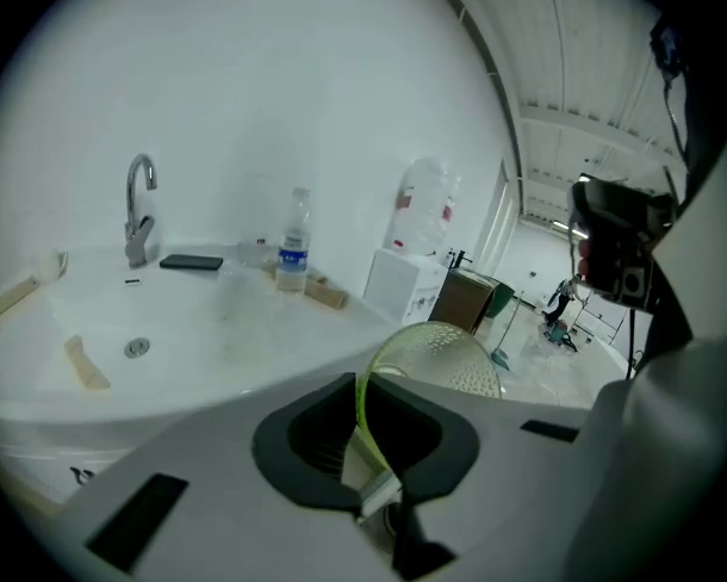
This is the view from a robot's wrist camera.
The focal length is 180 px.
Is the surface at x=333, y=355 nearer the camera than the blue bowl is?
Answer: no blue bowl in view
Give the range difference of the surface at x=472, y=293 relative to the surface at x=417, y=186.
Answer: 587 millimeters
Point to a green-rimmed perforated bowl, then give the depth in millimetres.
Answer: x=453, y=360, 132 millimeters
